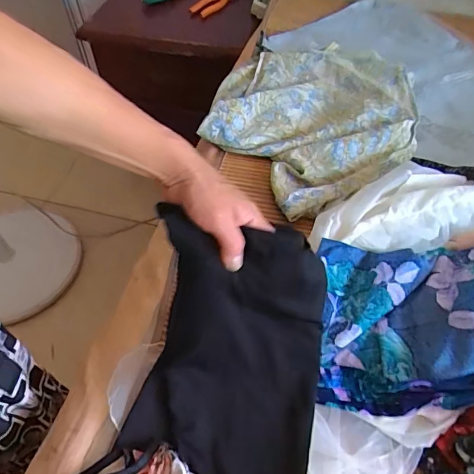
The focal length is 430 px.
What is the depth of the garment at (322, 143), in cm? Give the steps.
Endpoints: (226, 151), (381, 57)
Physical size ~ 31.5 cm
Apparent size = sqrt((381 - 226)**2 + (151 - 57)**2) = 181 px
Distance from the camera = focal length * physical size / apparent size = 430 * 31.5 / 181 = 74.8 cm
